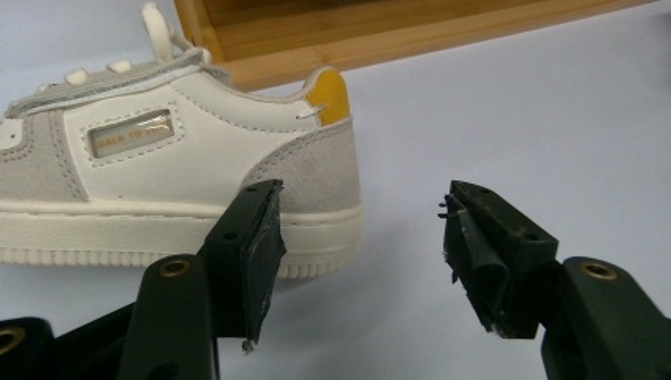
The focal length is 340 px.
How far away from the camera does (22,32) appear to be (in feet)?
0.75

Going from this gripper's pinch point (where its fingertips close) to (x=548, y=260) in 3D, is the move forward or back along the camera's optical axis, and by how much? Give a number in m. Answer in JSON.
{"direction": "back", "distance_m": 0.043}

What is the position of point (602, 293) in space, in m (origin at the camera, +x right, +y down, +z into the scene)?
(0.046, 0.018, 0.059)

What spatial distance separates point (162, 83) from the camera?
105 millimetres

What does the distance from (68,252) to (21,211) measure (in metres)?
0.02

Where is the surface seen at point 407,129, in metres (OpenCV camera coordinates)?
(0.044, -0.037, 0.209)

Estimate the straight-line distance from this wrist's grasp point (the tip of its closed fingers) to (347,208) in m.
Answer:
0.02

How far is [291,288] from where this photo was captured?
153 millimetres

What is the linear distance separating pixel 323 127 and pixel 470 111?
0.13 metres

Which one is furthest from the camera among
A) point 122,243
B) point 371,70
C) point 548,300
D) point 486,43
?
point 486,43

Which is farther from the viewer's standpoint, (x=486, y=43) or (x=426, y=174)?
(x=486, y=43)

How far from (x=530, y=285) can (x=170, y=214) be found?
0.10 metres

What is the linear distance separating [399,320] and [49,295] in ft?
0.49

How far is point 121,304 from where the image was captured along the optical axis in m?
0.14

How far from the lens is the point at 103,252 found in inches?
4.29

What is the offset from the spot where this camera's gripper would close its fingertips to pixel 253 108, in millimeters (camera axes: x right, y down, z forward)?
(-37, -29, 1)

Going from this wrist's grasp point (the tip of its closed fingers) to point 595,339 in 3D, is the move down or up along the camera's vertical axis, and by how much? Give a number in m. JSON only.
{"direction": "down", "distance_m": 0.021}

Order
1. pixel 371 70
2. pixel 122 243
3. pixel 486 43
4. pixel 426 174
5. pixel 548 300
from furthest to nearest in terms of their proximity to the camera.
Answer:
1. pixel 486 43
2. pixel 371 70
3. pixel 426 174
4. pixel 122 243
5. pixel 548 300

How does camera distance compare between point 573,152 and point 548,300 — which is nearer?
point 548,300

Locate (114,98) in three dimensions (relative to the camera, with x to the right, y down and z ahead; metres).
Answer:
(-0.066, -0.027, 0.103)

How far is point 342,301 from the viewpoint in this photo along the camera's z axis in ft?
0.50

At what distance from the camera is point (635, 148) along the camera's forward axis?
0.711ft

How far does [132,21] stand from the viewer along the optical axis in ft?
0.80

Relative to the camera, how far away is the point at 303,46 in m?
0.24

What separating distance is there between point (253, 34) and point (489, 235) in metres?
0.22

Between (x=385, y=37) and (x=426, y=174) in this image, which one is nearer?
(x=426, y=174)

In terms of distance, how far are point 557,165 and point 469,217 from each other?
0.15 metres
